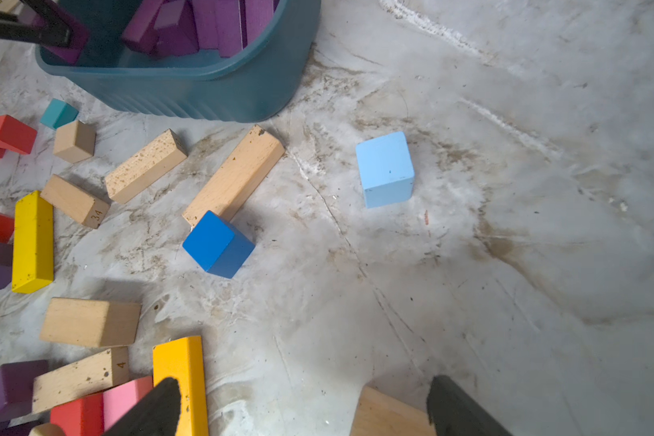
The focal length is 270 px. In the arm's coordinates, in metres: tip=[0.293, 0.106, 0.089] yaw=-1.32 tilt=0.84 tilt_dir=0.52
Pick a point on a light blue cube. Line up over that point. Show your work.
Light blue cube: at (61, 114)
Going straight down, the gripper lands at: (342, 369)
Offset right in the picture ≈ -0.294 m
Offset up in the picture ≈ 0.228 m
Picture right, in the arm's axes = (cos(yaw), sin(yaw)) = (cos(-1.32), sin(-1.32)) = (0.248, -0.969)
Picture up, in the arm's axes = (-sin(yaw), cos(yaw)) = (0.969, 0.248)
Move = offset right × picture right + offset up × picture up = -0.294 × (0.248, -0.969) + 0.228 × (0.969, 0.248) = (0.148, 0.341) m
Target = tip + move = (0.293, 0.106) + (0.148, 0.341) = (0.441, 0.447) m
Distance to move = √(0.148² + 0.341²) = 0.372 m
Already lined up (within 0.02 m)? 0.372 ≥ 0.02, so no
